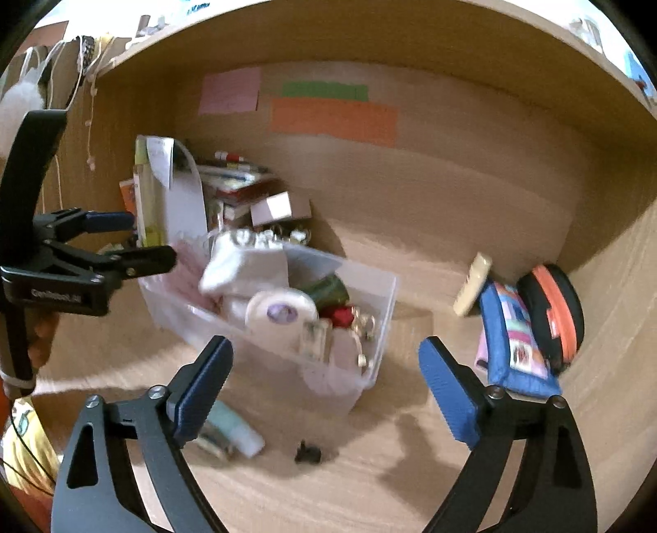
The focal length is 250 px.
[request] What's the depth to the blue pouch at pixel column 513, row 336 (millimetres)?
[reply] ~228 millimetres
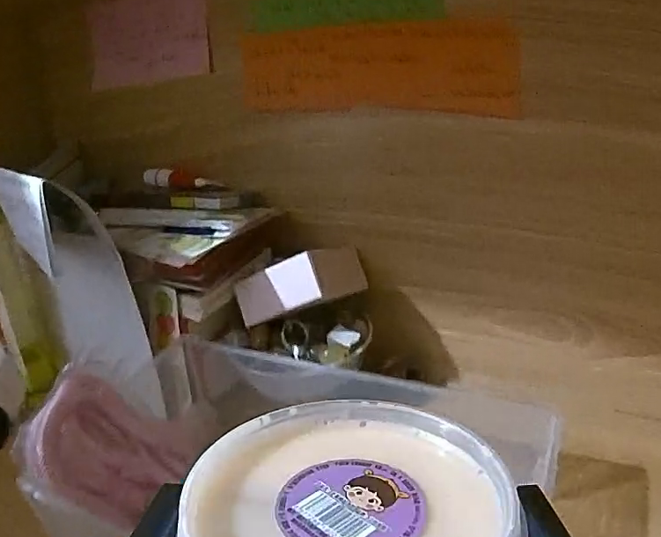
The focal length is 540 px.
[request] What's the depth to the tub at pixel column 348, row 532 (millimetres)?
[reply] ~95 millimetres
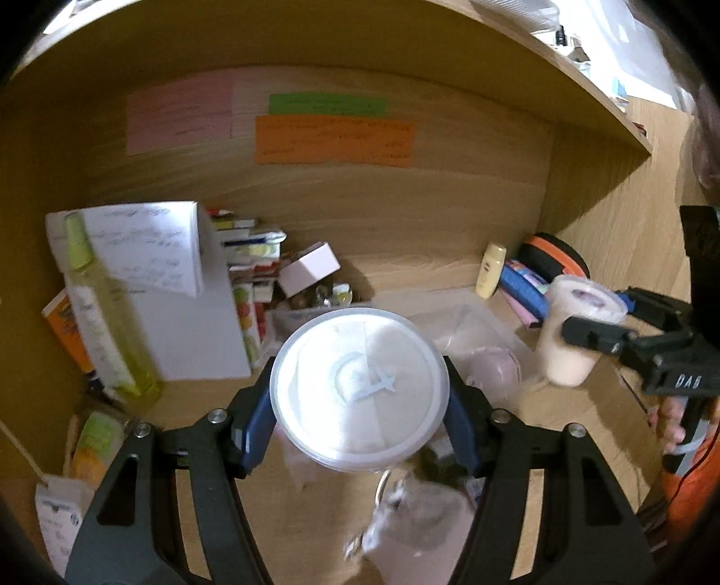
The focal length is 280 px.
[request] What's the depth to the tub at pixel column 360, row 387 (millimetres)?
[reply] ~89 millimetres
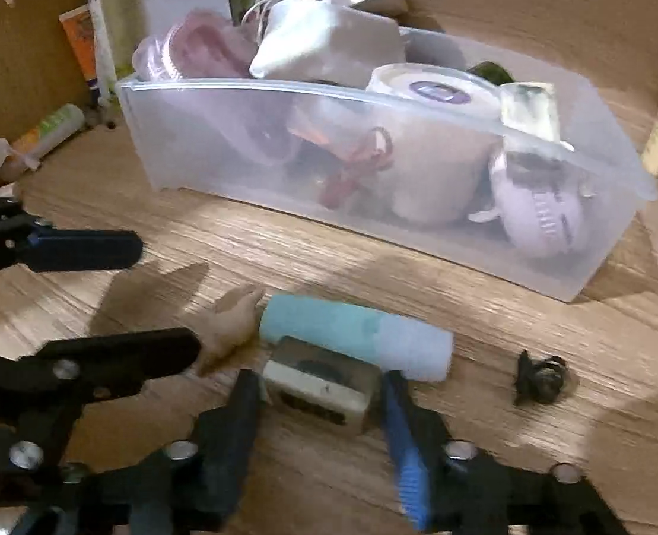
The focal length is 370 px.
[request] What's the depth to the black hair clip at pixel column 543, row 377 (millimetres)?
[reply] ~111 millimetres
